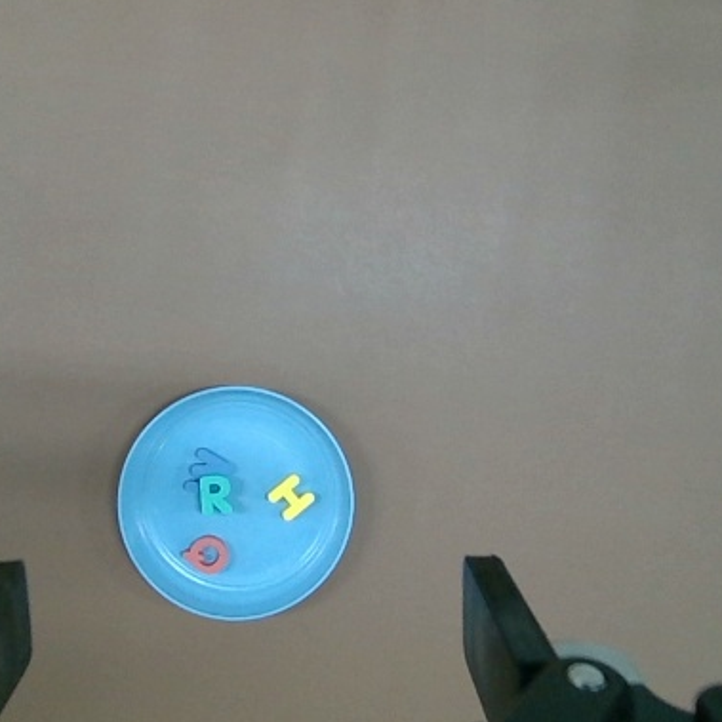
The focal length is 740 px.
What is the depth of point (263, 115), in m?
0.64
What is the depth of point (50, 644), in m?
0.63
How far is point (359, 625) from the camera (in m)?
0.64
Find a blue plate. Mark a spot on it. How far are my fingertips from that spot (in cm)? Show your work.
Where the fingertips would meet: at (247, 566), depth ≈ 16.4 cm
Blue plate: at (235, 490), depth ≈ 63.5 cm
Ahead = object depth − fingertip depth = 63.5 − 16.4 = 47.1 cm
Right of the fingertips ≈ -4.1 cm
Down from the fingertips ≈ 10.6 cm
Straight-line distance = √(ahead² + right² + down²) = √(47.1² + (-4.1)² + 10.6²) = 48.5 cm
